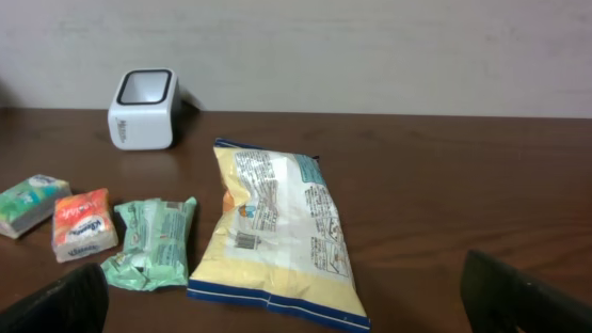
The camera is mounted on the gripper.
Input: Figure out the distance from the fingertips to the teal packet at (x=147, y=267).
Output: 8 inches
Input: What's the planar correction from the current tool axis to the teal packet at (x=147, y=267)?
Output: left 4 inches, then down 5 inches
